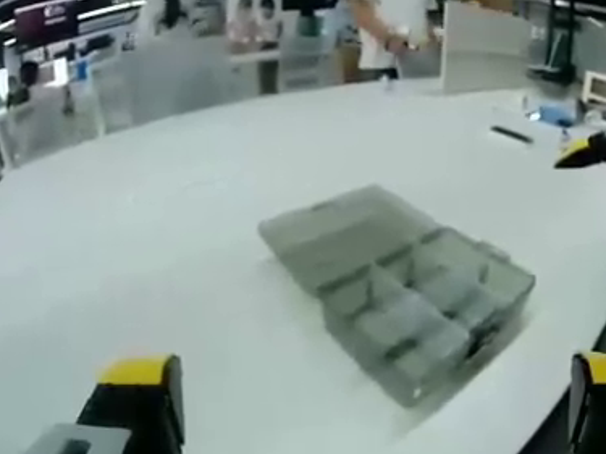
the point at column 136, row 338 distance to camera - 302 mm
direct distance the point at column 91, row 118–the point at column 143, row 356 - 1085 mm
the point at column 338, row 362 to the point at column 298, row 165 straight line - 416 mm
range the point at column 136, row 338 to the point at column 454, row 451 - 296 mm
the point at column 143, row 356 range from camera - 285 mm
